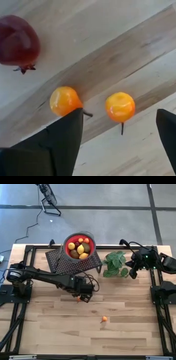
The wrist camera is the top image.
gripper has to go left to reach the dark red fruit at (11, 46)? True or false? True.
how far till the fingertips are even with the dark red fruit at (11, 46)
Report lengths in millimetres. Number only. 48
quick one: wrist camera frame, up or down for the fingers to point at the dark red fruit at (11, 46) up
